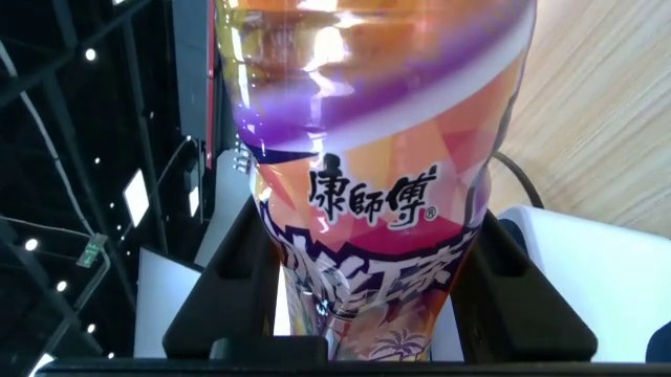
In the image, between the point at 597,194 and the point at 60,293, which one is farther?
the point at 60,293

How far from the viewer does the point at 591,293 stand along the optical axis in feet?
0.367

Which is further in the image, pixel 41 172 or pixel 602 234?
pixel 41 172

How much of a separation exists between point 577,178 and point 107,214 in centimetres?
410.5

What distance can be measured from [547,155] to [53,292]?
402.2 centimetres

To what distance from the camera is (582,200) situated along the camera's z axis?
0.626 feet

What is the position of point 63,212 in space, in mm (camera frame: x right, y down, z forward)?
(-2415, 225, 3009)

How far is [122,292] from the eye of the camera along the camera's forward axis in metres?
3.875

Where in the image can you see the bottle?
(373, 157)

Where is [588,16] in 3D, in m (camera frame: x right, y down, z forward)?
(0.171, -0.115, 0.229)

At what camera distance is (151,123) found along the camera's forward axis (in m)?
3.831

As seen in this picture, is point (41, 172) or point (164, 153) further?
point (164, 153)

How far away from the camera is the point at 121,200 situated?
11.854ft

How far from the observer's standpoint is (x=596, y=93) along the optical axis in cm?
20.2

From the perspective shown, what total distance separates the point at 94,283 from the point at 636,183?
14.232 ft

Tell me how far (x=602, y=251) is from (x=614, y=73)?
12.8 cm

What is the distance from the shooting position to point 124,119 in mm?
3462

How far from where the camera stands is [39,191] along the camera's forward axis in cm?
277.9
